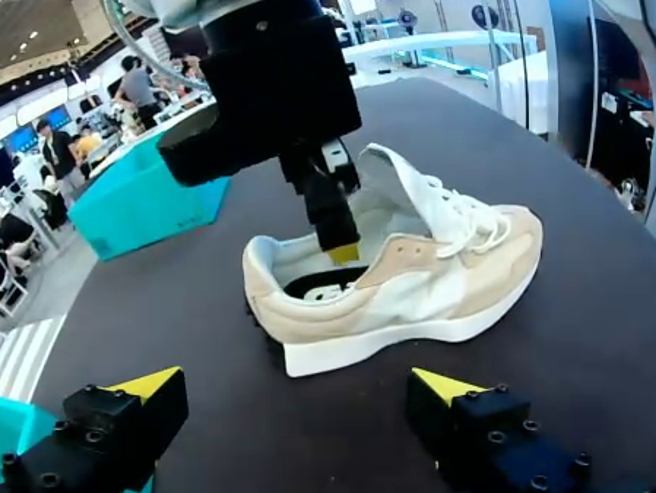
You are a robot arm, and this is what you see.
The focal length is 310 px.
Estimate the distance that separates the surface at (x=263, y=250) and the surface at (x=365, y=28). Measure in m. The estimated distance from the surface at (x=365, y=28) to the surface at (x=263, y=250) is 6.24 metres.
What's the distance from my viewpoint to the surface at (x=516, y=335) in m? The surface at (x=516, y=335) is at a depth of 0.23 metres.
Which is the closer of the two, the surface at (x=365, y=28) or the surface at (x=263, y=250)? Between the surface at (x=263, y=250) and the surface at (x=365, y=28), the nearer to the camera turns out to be the surface at (x=263, y=250).
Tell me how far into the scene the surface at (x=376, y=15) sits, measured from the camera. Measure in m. The estimated depth of the surface at (x=376, y=15) from the camera is 5.10 metres.
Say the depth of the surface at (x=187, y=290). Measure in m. The surface at (x=187, y=290) appears at a camera distance of 0.40 metres.
